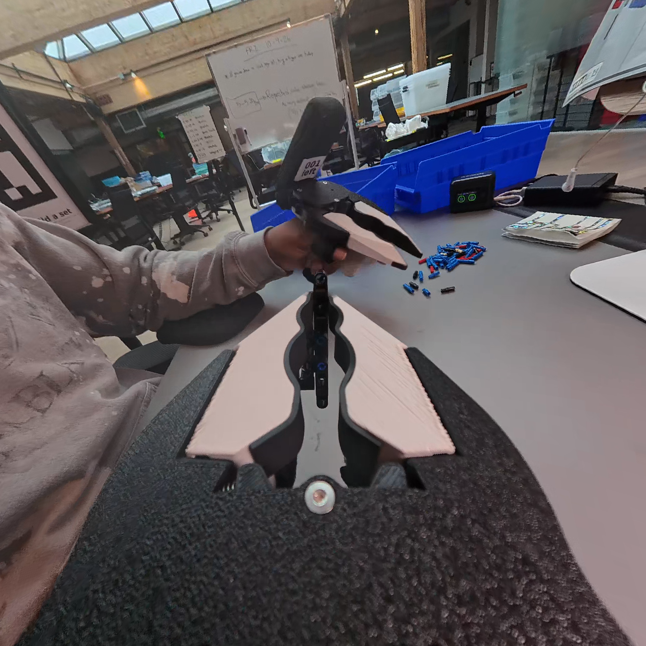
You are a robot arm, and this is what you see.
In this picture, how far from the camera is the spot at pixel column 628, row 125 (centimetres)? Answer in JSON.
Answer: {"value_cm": 341.4}
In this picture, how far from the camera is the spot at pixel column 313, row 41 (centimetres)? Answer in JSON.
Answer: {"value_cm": 190.5}
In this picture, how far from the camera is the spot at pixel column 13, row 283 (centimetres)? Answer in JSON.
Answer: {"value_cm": 27.6}
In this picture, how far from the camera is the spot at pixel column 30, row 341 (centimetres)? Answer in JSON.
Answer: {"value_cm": 26.1}
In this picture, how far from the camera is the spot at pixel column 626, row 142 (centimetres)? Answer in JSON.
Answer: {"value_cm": 283.4}
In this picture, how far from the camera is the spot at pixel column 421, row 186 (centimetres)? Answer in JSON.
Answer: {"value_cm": 54.9}
